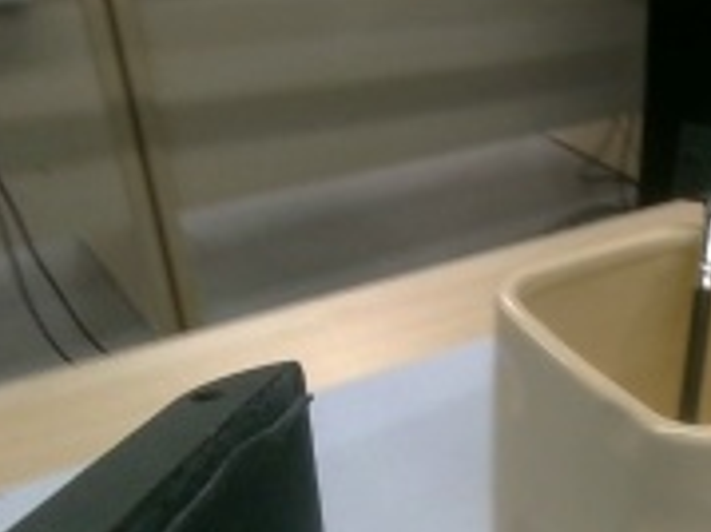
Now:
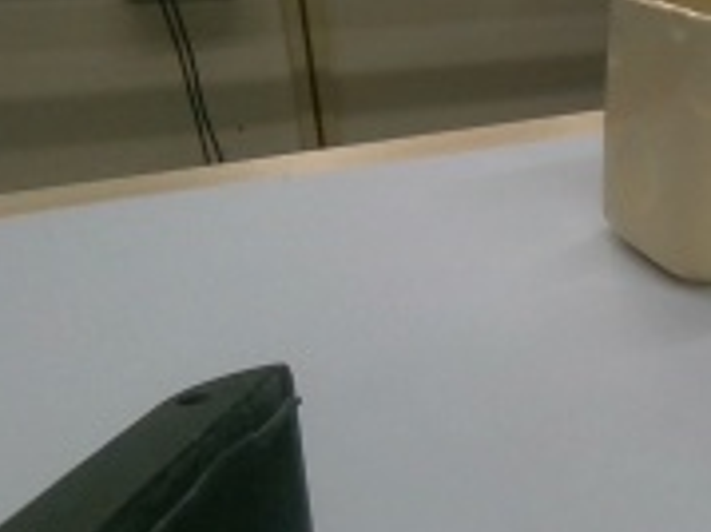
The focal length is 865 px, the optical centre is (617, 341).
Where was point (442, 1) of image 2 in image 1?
[287, 16]
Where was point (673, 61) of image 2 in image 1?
[611, 472]
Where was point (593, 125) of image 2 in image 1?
[472, 287]
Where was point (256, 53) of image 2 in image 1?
[54, 82]
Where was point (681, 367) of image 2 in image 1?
out of view
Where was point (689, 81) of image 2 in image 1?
[640, 510]
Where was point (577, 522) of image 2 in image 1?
out of view
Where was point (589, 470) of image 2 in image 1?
out of view
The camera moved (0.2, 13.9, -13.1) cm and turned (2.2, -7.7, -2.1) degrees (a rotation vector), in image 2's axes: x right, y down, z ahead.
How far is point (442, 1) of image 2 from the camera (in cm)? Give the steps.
Same point in image 1: (287, 16)
Lens distortion: small
With the camera's turn undone = (287, 16) rotated by (-2.2, 7.7, 2.1) degrees = (429, 56)
Disparity in y = 56 - 1 = 55 px
Pixels from centre = 56 - 341 = -285 px
Depth = (focal length * move down - pixels from centre * move ahead) / disparity = (865 * 13.9 - (-285) * (-13.1)) / 55 = (12023.5 - 3733.5) / 55 = 8290 / 55 = 150.7 cm
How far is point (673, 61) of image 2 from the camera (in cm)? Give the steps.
Same point in image 1: (611, 472)
Lens distortion: small
With the camera's turn undone = (611, 472) rotated by (-2.2, 7.7, 2.1) degrees = (723, 509)
Disparity in y = 509 - 61 = 448 px
Pixels from centre = 509 - 341 = 168 px
Depth = (focal length * move down - pixels from centre * move ahead) / disparity = (865 * 13.9 - 168 * (-13.1)) / 448 = (12023.5 - (-2200.8)) / 448 = 14224.3 / 448 = 31.8 cm
